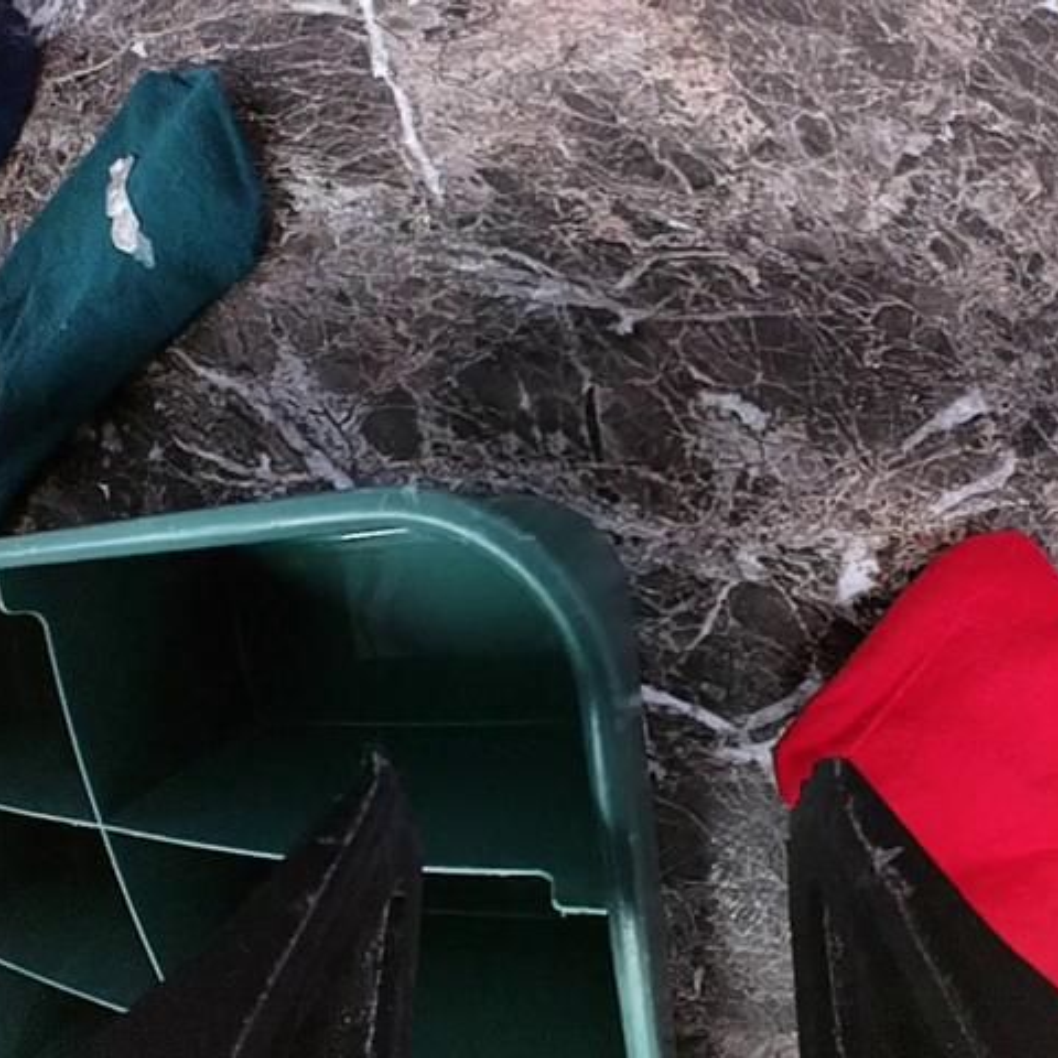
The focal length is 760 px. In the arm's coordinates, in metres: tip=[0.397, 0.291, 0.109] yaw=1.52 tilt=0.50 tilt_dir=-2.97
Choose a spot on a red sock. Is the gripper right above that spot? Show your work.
Red sock: at (992, 717)
Where the gripper would land: (622, 762)
Error right in the image ~ 0.078 m
Error up in the image ~ -0.022 m, after correcting for the viewing angle (in raw pixels, the point is above the landing spot)
Image right, in the arm's axes = (cos(yaw), sin(yaw)) = (cos(1.52), sin(1.52)) = (0.051, 0.999)
Image up, in the arm's axes = (-sin(yaw), cos(yaw)) = (-0.999, 0.051)
Move = error right * image right + error up * image up = 0.078 * (0.051, 0.999) + (-0.022) * (-0.999, 0.051) = (0.026, 0.077) m
Target = tip + move = (0.397, 0.291) + (0.026, 0.077) = (0.423, 0.368) m
Length of the move = sqrt(0.026**2 + 0.077**2) = 0.081 m
Lined up (within 0.02 m)? 0.081 >= 0.02, so no
